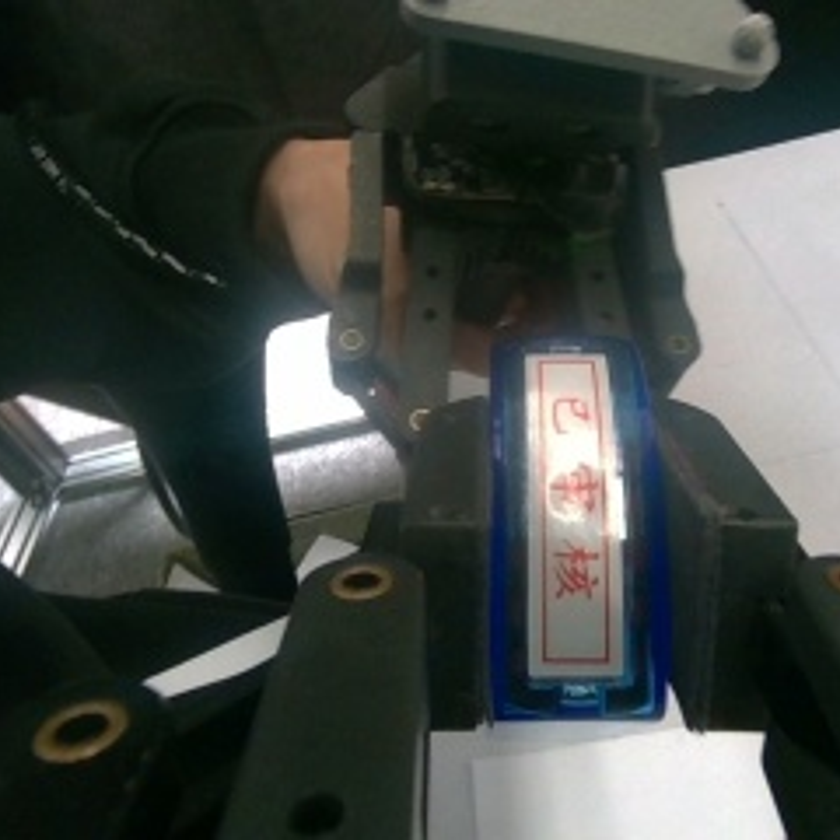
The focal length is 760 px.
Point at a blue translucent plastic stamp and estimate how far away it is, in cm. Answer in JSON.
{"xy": [575, 505], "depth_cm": 8.9}
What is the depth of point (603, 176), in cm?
17.3
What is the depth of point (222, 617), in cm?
36.3
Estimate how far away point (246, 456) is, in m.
0.465
